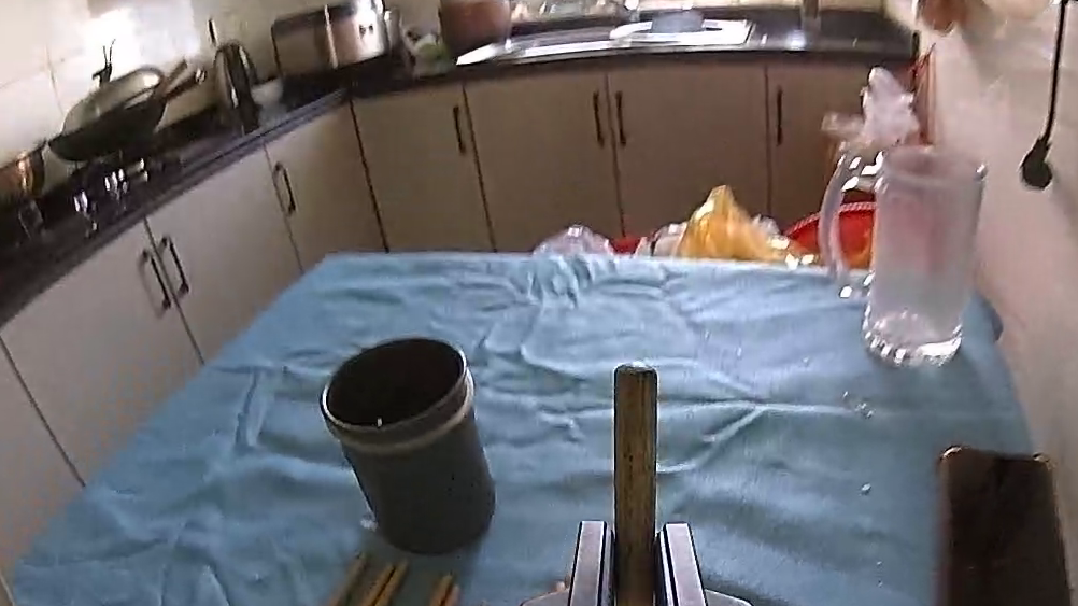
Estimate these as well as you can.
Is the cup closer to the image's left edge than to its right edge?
yes
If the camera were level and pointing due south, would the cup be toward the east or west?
east
